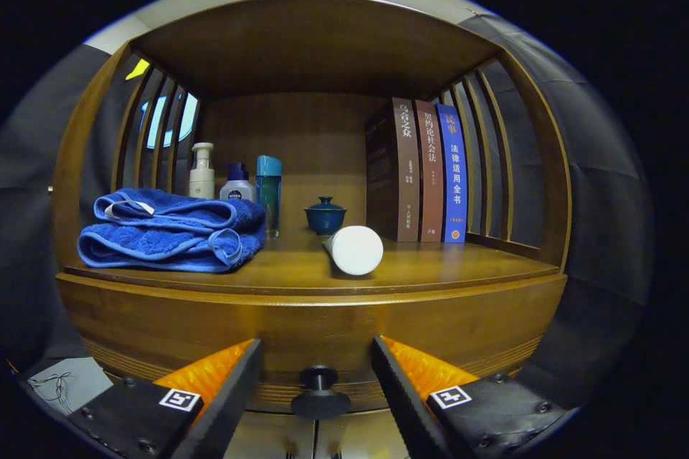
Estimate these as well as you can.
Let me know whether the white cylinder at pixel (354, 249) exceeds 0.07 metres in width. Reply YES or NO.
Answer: NO
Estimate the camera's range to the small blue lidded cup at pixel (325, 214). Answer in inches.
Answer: About 14.7 inches.
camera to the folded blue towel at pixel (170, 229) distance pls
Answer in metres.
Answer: Looks like 0.168 metres.
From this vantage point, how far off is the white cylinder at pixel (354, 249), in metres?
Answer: 0.163 metres or so.
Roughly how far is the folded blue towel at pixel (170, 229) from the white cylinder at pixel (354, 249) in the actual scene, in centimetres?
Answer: Roughly 14.8 centimetres in a straight line.
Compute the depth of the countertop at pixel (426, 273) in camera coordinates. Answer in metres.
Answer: Around 0.172 metres.
